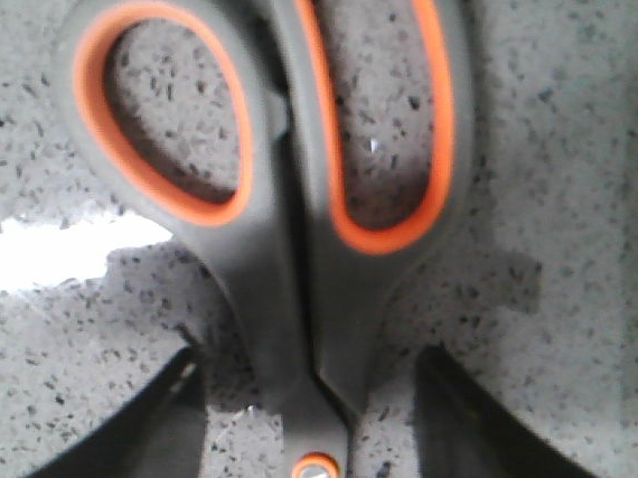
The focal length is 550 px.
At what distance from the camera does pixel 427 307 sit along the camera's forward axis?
124mm

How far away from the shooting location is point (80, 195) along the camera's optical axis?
4.64 inches

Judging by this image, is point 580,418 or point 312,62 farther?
point 580,418

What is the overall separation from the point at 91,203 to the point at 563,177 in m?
0.101

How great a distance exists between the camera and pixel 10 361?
12.8 cm

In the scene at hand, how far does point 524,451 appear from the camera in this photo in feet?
0.258

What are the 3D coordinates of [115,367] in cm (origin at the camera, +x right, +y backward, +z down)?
(-4.7, -12.8, 3.0)

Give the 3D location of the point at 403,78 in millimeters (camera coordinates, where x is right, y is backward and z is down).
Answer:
(17, -111, -32)

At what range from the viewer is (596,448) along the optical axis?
0.134 m

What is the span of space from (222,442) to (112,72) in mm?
88

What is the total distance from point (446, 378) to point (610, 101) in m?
0.066

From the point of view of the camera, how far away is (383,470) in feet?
0.445

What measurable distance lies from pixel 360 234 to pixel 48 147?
0.068m

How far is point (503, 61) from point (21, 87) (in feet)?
0.320

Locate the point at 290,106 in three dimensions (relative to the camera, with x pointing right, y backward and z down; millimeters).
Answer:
(-6, -106, -25)

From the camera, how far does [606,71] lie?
0.112 meters

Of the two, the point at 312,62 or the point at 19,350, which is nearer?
the point at 312,62

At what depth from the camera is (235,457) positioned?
0.135 meters

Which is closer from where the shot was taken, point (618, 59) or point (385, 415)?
point (618, 59)

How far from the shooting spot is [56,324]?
0.412ft
